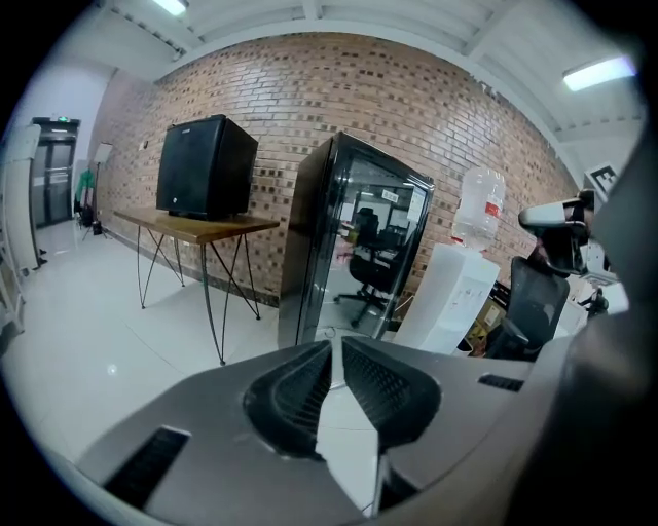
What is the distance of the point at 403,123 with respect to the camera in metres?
0.808

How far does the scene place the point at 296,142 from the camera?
90.1 centimetres

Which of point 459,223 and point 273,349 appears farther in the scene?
point 273,349

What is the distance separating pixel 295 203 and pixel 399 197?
38.6 centimetres

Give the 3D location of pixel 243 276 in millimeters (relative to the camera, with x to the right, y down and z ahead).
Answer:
(-768, 168, 1218)

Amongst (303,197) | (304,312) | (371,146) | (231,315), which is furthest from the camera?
(231,315)

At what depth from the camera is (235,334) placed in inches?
34.60

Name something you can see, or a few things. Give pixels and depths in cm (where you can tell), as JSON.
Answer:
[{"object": "wooden table", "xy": [195, 224], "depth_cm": 49.5}, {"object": "black box", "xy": [205, 165], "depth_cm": 50.6}, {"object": "white water dispenser", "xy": [448, 299]}, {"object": "fridge", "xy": [354, 241], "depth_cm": 40.4}]

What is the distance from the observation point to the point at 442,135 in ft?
2.616

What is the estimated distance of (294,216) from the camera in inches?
23.04

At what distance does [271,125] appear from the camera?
0.868 metres

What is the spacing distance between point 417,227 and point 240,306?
1344 millimetres

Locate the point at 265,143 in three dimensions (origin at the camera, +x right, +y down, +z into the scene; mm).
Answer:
(-477, -815, 909)

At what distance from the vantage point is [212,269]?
122.7cm

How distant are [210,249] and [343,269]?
1355mm

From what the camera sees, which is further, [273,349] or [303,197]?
[273,349]

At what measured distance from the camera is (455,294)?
63.7cm

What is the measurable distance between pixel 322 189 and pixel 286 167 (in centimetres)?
81.7
